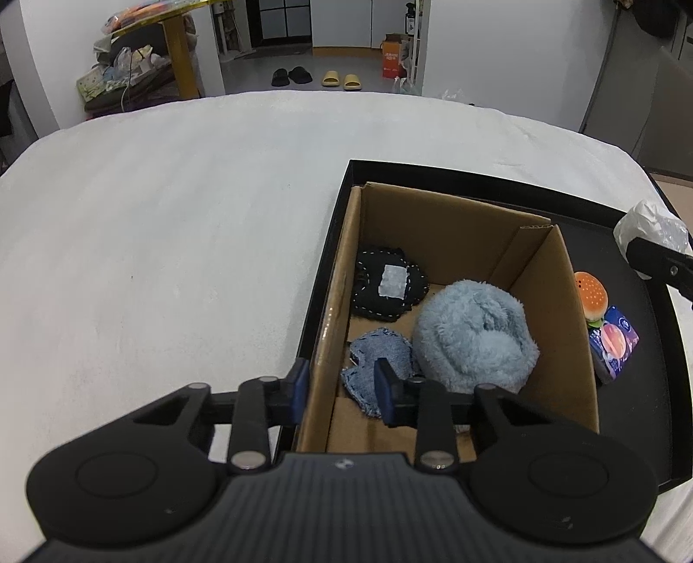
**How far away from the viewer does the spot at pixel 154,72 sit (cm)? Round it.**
96 cm or so.

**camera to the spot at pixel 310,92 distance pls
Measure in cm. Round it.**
Around 58 cm.

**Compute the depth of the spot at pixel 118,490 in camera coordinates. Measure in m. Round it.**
It's roughly 0.04 m from the lens.

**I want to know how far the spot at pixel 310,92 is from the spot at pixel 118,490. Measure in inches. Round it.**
I get 27 in.

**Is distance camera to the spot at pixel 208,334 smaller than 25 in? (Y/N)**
Y

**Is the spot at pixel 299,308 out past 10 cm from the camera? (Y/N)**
Y

